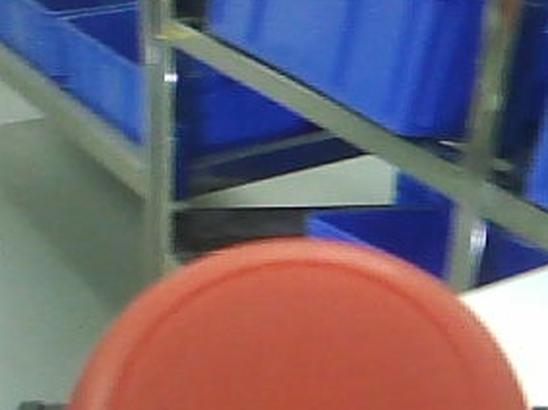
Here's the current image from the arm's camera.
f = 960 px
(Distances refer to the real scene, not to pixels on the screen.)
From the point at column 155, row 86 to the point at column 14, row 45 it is 83 centimetres.
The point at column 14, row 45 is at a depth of 224 centimetres.
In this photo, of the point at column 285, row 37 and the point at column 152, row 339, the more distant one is the point at column 285, row 37.
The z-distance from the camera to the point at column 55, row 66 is 205 centimetres.
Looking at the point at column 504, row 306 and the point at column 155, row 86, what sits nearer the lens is the point at column 504, row 306.
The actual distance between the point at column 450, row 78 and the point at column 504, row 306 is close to 44 centimetres.
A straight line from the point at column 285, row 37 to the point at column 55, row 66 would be 95 centimetres long.
